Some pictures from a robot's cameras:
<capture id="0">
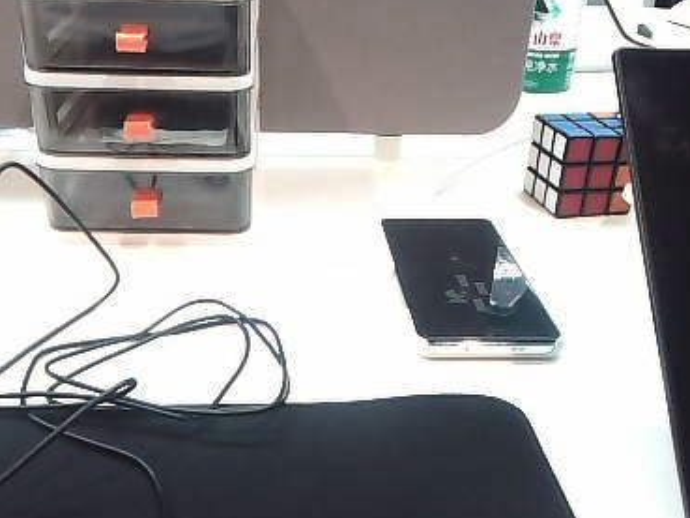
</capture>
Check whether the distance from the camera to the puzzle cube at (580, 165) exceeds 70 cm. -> No
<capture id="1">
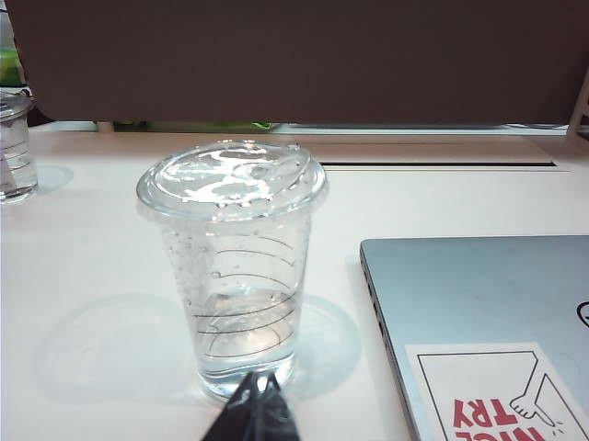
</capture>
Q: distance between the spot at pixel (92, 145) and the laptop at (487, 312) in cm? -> I get 59.2 cm.
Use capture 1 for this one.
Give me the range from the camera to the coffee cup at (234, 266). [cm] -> Close to 20.0 cm.
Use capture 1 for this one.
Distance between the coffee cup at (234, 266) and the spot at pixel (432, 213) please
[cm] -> Roughly 33.1 cm.
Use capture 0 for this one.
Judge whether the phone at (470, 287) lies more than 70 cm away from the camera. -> No
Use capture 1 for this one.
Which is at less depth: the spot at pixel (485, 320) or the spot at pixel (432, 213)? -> Should be the spot at pixel (485, 320).
